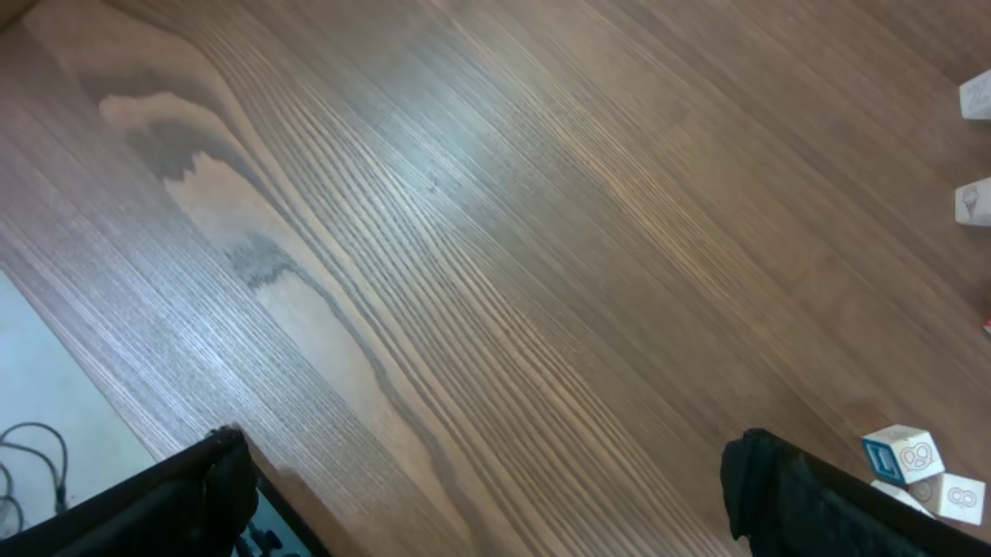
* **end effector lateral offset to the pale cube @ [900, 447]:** right by 29.1 centimeters
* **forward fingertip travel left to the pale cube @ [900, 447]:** 19.9 centimeters
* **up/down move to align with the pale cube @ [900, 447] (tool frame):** down by 19.4 centimeters
